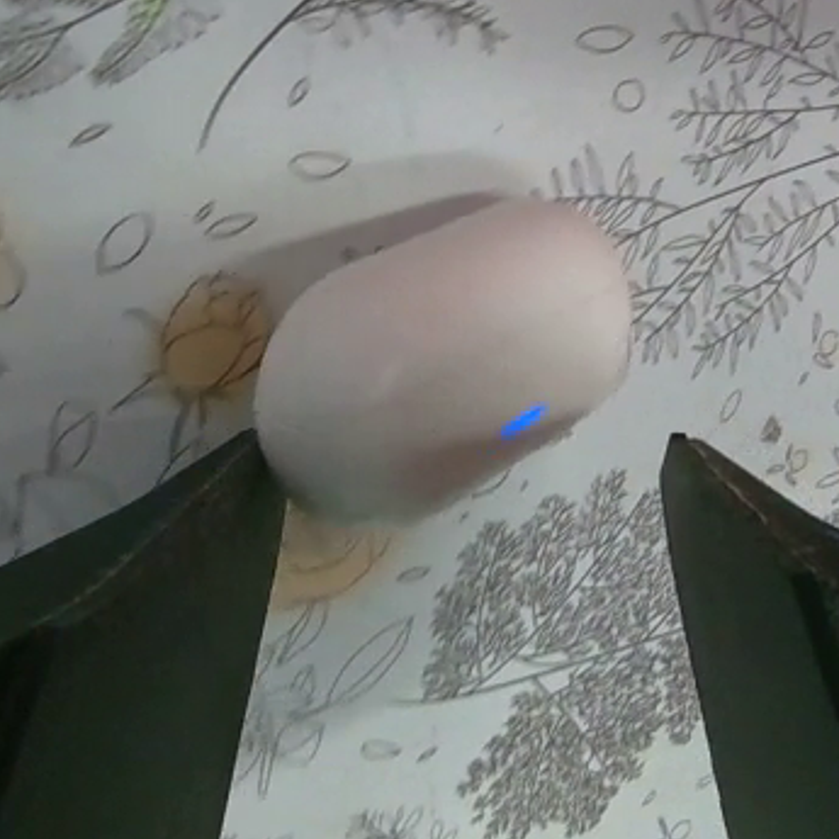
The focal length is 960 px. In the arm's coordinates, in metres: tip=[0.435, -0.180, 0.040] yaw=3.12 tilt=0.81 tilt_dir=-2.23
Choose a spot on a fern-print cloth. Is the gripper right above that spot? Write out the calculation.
Fern-print cloth: at (103, 35)
Where the gripper would land: (473, 457)
Error right in the image ≈ -0.045 m
Error up in the image ≈ 0.063 m
Image right, in the arm's axes = (cos(yaw), sin(yaw)) = (cos(3.12), sin(3.12)) = (-1.000, 0.022)
Image up, in the arm's axes = (-sin(yaw), cos(yaw)) = (-0.022, -1.000)
Move = error right * image right + error up * image up = -0.045 * (-1.000, 0.022) + 0.063 * (-0.022, -1.000) = (0.044, -0.064) m
Goal = tip + move = (0.435, -0.180) + (0.044, -0.064) = (0.479, -0.244) m
Length of the move = sqrt(0.044^2 + (-0.064)^2) = 0.078 m
Lined up (within 0.02 m)? 0.078 >= 0.02, so no
